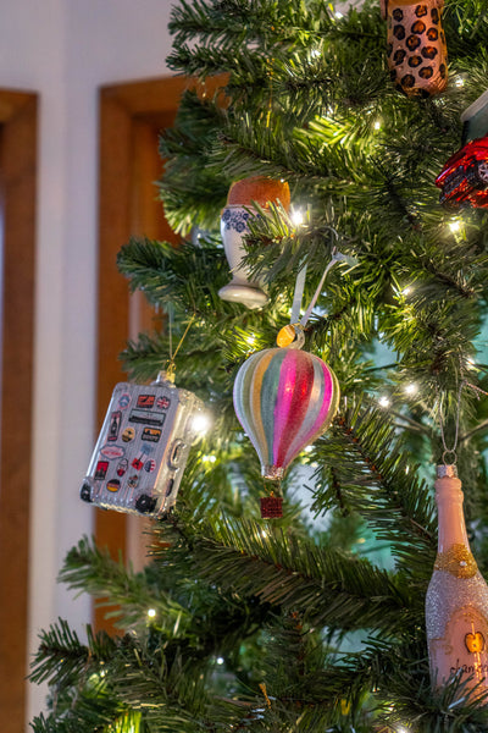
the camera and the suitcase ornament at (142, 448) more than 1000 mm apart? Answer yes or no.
No
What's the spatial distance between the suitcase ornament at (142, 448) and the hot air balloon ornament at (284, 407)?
131 mm
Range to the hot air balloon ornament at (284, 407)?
668 mm
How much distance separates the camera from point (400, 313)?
721 mm
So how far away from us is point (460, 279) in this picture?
703 mm
